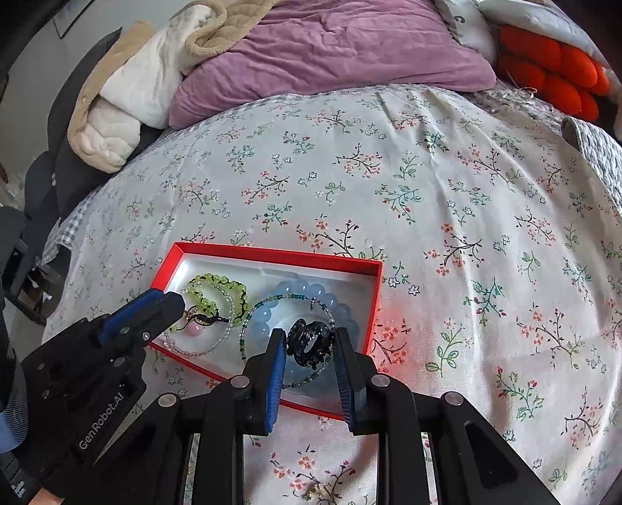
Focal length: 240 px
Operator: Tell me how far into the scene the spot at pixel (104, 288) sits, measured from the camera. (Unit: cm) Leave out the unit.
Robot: 27.1
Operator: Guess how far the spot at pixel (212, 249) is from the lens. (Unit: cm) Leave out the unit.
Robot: 18.7
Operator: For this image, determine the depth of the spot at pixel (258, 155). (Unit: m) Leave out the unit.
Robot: 0.304
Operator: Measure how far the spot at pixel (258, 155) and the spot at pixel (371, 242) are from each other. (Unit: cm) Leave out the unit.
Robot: 19.7
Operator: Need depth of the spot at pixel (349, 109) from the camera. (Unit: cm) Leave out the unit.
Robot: 31.0
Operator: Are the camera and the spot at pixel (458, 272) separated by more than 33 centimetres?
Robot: no
